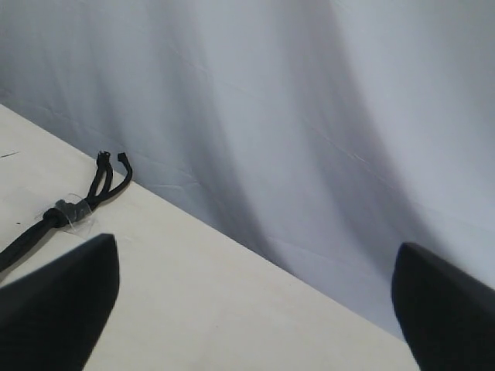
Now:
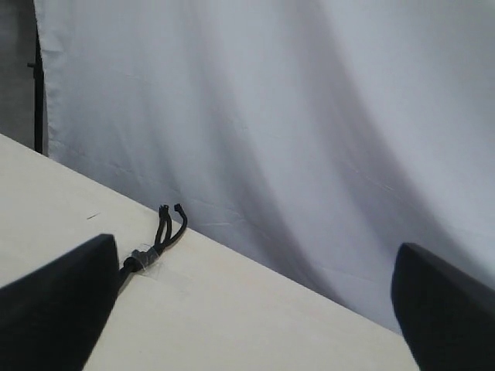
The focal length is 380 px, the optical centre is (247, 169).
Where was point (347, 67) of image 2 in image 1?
[333, 16]
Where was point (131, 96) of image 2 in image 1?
[72, 24]
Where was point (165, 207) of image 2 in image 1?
[106, 154]
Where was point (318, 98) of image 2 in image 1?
[295, 50]
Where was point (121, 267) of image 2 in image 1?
[39, 219]
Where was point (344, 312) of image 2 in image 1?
[307, 289]
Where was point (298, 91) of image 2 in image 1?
[273, 39]
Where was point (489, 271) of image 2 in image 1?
[449, 254]
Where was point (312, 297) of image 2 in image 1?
[273, 271]
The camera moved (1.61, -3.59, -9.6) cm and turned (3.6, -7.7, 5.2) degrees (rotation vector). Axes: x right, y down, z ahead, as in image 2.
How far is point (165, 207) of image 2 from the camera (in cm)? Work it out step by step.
Match in image 1: (106, 154)
Lens distortion: small
Without the rotation = (106, 154) rotated by (-3.6, 7.7, -5.2) degrees = (162, 188)
Shift in y = 188 - 207 = -19 px
Pixels from centre = 188 - 169 = 19 px
Depth = (focal length × move down - pixels from centre × move ahead) / shift = (380 × (-3.59) - 19 × (-9.6)) / (-19) = (-1364.2 - (-182.4)) / (-19) = -1181.8 / (-19) = 62.2 cm
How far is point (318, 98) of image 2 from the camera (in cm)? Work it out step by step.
Match in image 1: (295, 50)
Lens distortion: small
Without the rotation = (295, 50) rotated by (-3.6, 7.7, -5.2) degrees = (337, 67)
Shift in y = 67 - 98 = -31 px
Pixels from centre = 67 - 169 = -102 px
Depth = (focal length × move down - pixels from centre × move ahead) / shift = (380 × (-3.59) - (-102) × (-9.6)) / (-31) = (-1364.2 - 979.2) / (-31) = -2343.4 / (-31) = 75.6 cm
